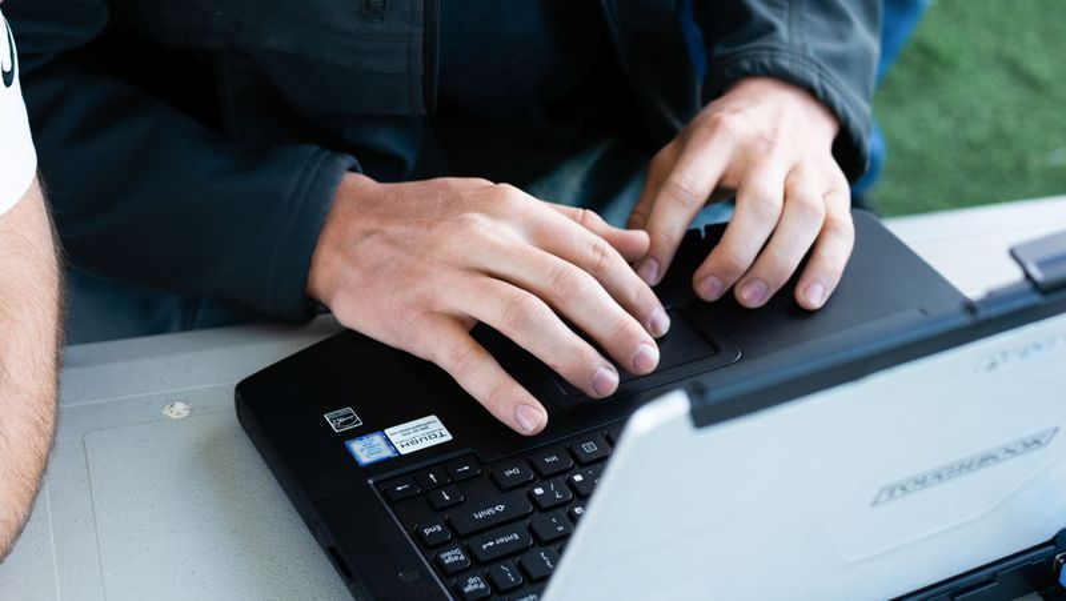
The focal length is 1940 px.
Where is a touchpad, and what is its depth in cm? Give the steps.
Pixel: (670, 365)
Edges: (548, 395), (732, 341)
Apparent span = sqrt((732 - 548)^2 + (395 - 341)^2) = 192 px
True span ≈ 9.1 cm
Distance from the camera = focal length * true span / apparent span = 1940 * 9.1 / 192 = 91.9 cm
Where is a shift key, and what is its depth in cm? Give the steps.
Pixel: (489, 512)
Edges: (452, 523), (528, 501)
Apparent span = sqrt((528 - 452)^2 + (523 - 501)^2) = 79 px
True span ≈ 3.4 cm
Distance from the camera = focal length * true span / apparent span = 1940 * 3.4 / 79 = 83.5 cm
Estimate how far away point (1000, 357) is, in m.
0.69
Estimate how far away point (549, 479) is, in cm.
84.7
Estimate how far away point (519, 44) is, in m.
1.10
